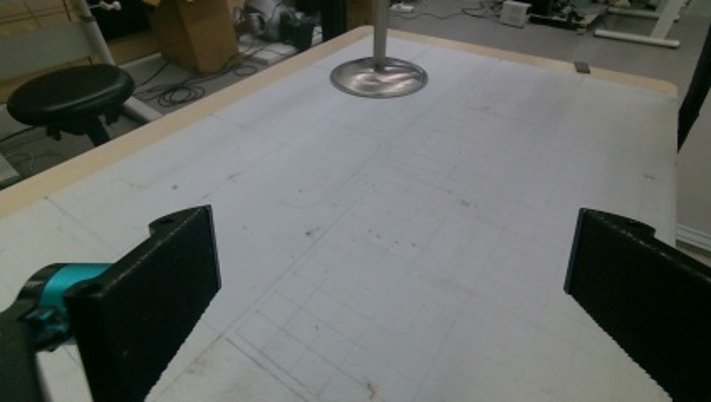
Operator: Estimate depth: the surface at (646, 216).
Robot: ~325 millimetres
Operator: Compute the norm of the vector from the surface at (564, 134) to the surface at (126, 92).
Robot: ~1132 millimetres
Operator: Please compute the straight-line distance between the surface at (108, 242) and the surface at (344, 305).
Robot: ~213 millimetres
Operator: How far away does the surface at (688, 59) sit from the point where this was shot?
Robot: ~2174 millimetres
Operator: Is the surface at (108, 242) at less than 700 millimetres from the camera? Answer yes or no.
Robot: yes
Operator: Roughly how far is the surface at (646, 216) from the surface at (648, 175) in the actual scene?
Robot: ~73 millimetres
